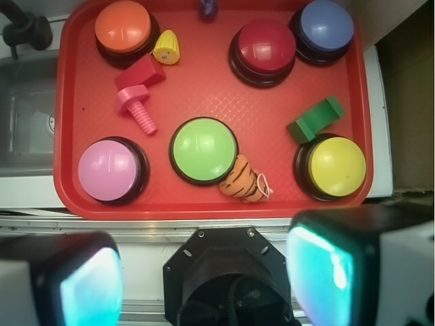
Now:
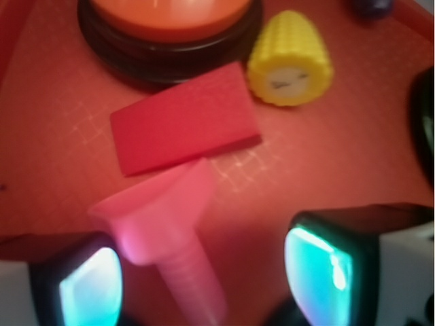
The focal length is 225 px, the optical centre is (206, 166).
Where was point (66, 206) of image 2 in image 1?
[105, 109]
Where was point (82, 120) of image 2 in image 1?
[105, 82]
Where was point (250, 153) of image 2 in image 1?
[162, 82]
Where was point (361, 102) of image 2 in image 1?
[205, 56]
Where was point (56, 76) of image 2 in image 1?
[93, 69]
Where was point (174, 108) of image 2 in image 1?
[132, 71]
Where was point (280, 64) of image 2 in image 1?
[160, 51]
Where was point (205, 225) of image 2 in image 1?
[150, 108]
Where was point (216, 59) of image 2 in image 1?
[142, 53]
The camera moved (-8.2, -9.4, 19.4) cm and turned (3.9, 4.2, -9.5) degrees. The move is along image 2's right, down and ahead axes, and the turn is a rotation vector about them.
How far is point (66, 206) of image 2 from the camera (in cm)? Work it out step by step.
Same point in image 1: (105, 109)
Lens distortion: too large to triangulate
Depth ≈ 9.2 cm
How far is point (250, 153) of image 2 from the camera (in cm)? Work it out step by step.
Same point in image 1: (162, 82)
Lens distortion: small
Without the rotation = (162, 82) rotated by (-3.9, -4.2, 9.5) degrees = (159, 91)
Disparity in x = 159 - 250 = -91 px
Pixels from centre = 159 - 206 = -47 px
Depth = (focal length × move right - pixels from centre × move ahead) / disparity = (225 × (-8.2) - (-47) × 19.4) / (-91) = (-1845 - (-911.8)) / (-91) = -933.2 / (-91) = 10.3 cm
